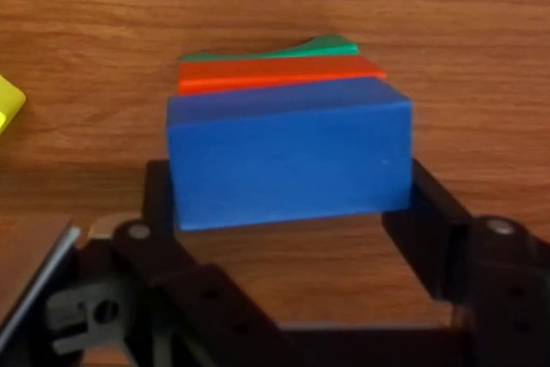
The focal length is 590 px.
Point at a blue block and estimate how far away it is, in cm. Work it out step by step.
Location: (293, 151)
Edges: (170, 164), (410, 140)
Apparent size = sqrt((410 - 170)**2 + (164 - 140)**2) = 241 px
True size ~ 6.1 cm
Depth = focal length * true size / apparent size = 590 * 6.1 / 241 = 14.9 cm
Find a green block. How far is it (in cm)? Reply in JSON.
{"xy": [328, 45], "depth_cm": 21.4}
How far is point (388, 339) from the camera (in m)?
0.093
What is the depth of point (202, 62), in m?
0.205
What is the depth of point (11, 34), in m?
0.237
